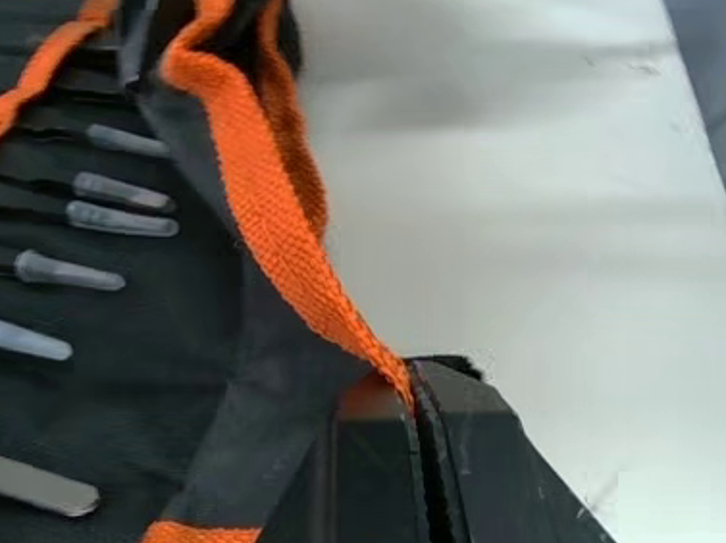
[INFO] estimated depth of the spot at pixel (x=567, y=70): 21.3 cm.
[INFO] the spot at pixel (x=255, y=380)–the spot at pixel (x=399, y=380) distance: 5.7 cm.
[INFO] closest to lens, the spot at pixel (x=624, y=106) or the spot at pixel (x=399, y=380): The spot at pixel (x=399, y=380).
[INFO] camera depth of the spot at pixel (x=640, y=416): 14.3 cm.
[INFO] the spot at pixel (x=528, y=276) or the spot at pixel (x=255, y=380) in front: The spot at pixel (x=255, y=380).
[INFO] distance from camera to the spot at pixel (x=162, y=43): 15.5 cm.
